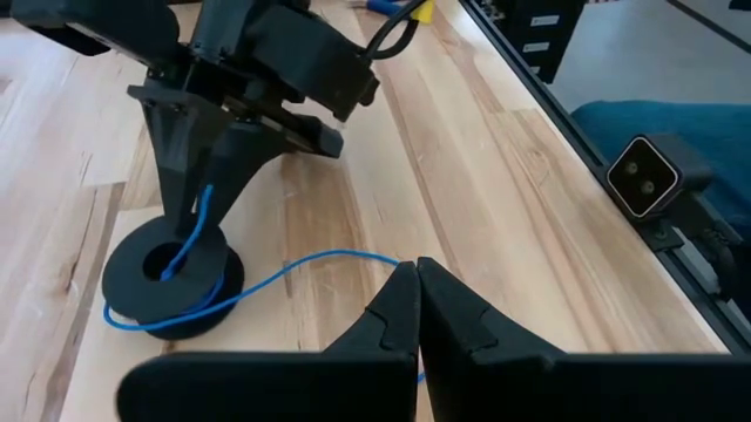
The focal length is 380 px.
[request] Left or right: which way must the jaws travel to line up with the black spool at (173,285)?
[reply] left
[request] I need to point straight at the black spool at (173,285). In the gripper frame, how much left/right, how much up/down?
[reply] 12.6 centimetres left / 5.4 centimetres down
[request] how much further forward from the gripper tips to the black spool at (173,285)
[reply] approximately 8.9 centimetres
